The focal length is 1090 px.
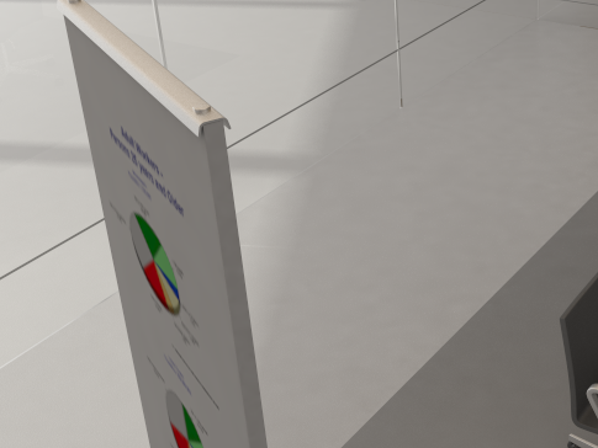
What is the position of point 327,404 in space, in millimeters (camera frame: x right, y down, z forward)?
(112, 693, 4227)

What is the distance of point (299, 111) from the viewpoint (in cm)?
586

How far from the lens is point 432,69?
22.6ft

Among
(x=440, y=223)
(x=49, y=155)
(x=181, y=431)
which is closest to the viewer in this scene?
(x=181, y=431)

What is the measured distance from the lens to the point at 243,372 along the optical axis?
160 cm

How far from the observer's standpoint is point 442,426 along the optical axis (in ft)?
13.2

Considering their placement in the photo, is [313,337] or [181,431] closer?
[181,431]

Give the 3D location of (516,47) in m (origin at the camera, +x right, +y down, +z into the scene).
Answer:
(1.50, -1.23, 7.45)

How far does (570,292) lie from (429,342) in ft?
2.33

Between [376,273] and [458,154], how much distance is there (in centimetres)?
131

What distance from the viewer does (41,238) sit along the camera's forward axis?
4.67 metres

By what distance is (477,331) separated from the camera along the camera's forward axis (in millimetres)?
4530

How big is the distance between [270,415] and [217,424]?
244 cm

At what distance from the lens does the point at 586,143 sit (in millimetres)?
6024

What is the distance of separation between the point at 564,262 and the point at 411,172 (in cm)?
122

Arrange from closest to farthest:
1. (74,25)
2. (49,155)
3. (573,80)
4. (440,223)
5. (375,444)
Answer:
(74,25), (375,444), (49,155), (440,223), (573,80)

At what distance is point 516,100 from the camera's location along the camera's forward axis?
6640 mm

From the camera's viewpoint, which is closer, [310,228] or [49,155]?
[49,155]

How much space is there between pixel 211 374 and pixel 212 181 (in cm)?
42

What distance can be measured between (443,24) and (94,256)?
299 centimetres

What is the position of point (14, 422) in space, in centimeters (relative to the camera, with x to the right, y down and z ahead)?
(-107, 76, 434)

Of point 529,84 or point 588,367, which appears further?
point 529,84

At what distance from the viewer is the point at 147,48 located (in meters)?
4.88
